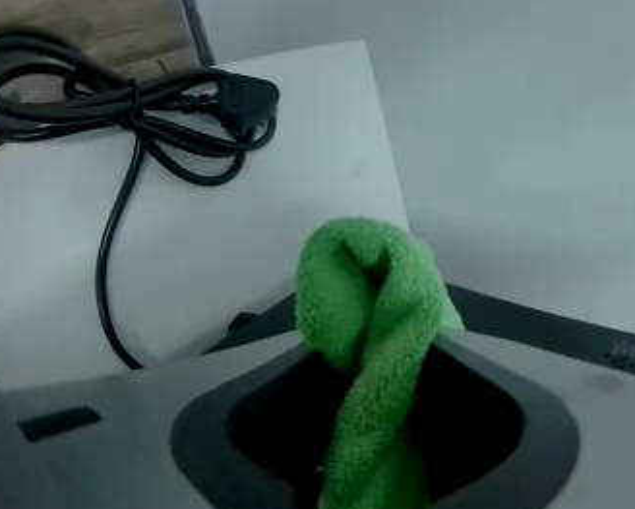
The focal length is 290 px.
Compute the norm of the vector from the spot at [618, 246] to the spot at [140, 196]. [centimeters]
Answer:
The distance is about 45.5 cm.
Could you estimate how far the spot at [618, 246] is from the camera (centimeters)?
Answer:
The depth is 23.3 cm.
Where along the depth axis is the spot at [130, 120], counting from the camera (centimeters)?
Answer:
Around 13.3 cm.
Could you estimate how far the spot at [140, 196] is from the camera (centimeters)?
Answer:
Its depth is about 16.9 cm.
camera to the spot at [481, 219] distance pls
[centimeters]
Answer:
Roughly 35.9 cm.
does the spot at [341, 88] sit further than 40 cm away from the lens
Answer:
no
